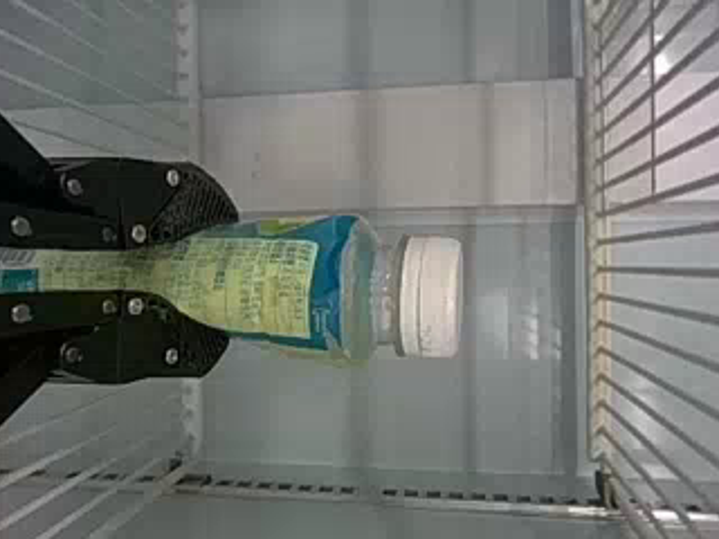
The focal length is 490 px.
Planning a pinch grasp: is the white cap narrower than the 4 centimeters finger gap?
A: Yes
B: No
A
